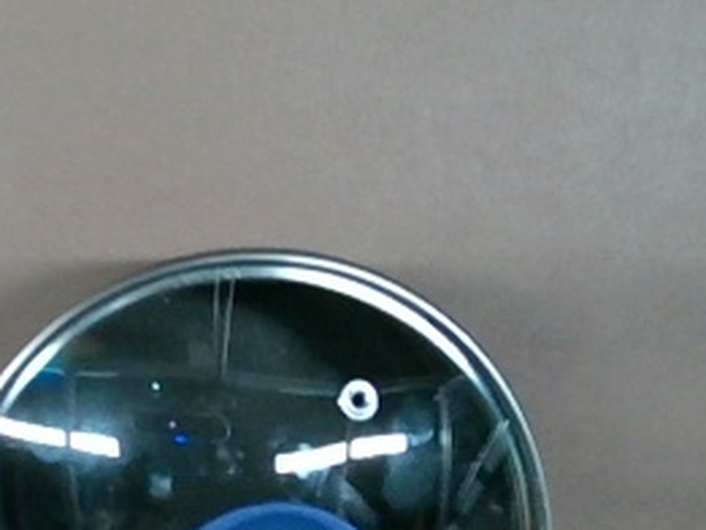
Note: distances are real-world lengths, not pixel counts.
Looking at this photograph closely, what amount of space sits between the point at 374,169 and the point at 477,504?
0.130 m

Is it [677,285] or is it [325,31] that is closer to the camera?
[325,31]

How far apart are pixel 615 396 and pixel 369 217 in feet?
0.370

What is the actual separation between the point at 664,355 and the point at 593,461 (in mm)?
45

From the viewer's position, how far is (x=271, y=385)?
0.934 ft

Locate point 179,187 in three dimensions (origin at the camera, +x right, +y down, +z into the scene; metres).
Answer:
(-0.059, -0.026, 0.359)

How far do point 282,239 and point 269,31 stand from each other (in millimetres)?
70

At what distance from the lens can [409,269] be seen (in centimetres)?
37.9

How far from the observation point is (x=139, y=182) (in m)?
0.356

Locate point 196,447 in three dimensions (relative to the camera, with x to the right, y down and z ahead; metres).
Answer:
(-0.042, 0.049, 0.276)

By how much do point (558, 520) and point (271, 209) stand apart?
0.157 m

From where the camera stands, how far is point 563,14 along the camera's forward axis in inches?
15.17

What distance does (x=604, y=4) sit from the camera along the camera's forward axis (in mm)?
388

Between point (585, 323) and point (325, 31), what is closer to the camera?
point (325, 31)

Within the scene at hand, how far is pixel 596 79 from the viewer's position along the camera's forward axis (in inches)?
15.33

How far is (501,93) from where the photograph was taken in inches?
15.05

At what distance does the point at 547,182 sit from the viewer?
388 millimetres

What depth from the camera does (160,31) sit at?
355 mm

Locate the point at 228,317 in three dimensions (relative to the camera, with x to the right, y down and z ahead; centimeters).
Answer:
(-3.4, 1.4, 28.7)

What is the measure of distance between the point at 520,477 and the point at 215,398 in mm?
86
